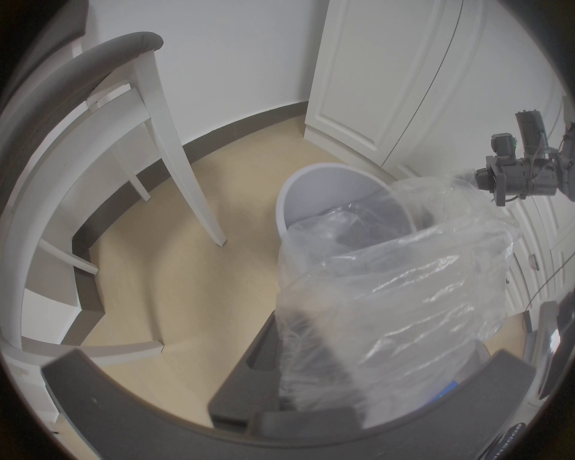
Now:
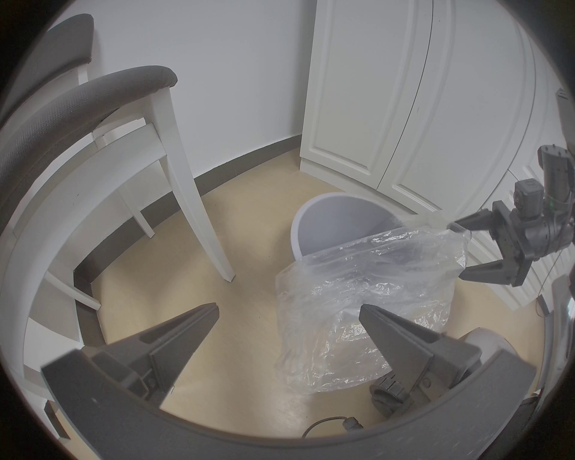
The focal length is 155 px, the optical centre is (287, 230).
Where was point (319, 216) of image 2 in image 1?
[313, 186]
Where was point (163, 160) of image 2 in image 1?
[148, 124]
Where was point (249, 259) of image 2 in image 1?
[242, 225]
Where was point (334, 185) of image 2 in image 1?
[338, 157]
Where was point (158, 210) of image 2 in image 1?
[154, 173]
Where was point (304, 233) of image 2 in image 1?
[294, 203]
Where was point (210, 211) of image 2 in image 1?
[206, 175]
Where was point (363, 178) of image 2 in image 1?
[368, 153]
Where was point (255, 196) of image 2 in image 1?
[253, 162]
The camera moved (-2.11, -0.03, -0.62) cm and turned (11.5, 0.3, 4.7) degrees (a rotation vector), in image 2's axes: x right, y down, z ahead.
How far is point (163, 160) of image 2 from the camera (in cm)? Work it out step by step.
Same point in image 1: (148, 124)
Lens distortion: too large to triangulate
Depth ≈ 14.0 cm
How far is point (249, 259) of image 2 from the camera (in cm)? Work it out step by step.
Same point in image 1: (242, 225)
Lens distortion: small
Without the rotation = (242, 225) rotated by (-11.5, -0.3, -4.7) degrees = (241, 260)
Disparity in x = 241 − 249 = -8 px, too small to triangulate
Depth ≈ 44.8 cm
